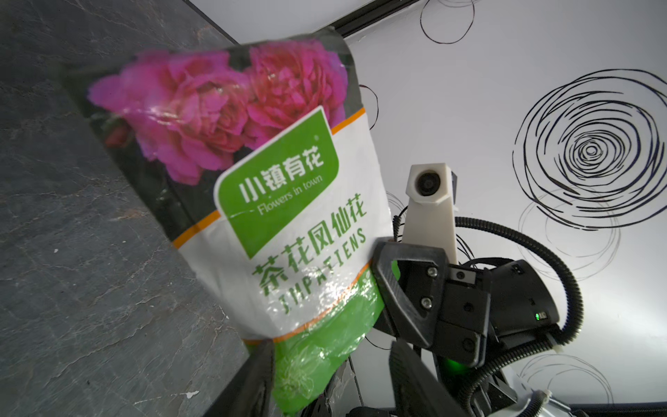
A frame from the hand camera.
Query: Would a move to the left bring the gripper in line with the red-pink flower-field packet?
Result: yep
Query: How much does the wrist need to advance for the fingertips to be even with the red-pink flower-field packet, in centimetres?
Result: 1.7 cm
